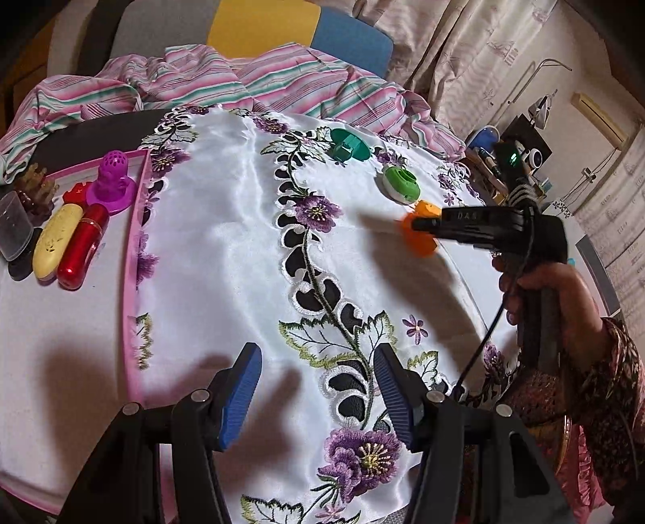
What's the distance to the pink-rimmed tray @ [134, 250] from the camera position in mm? about 140 millimetres
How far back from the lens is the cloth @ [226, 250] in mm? about 188 millimetres
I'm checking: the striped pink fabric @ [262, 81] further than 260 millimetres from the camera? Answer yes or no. yes
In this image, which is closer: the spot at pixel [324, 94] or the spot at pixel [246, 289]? the spot at pixel [246, 289]
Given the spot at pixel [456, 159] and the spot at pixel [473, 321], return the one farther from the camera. the spot at pixel [456, 159]
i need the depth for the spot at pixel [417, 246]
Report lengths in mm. about 276 millimetres
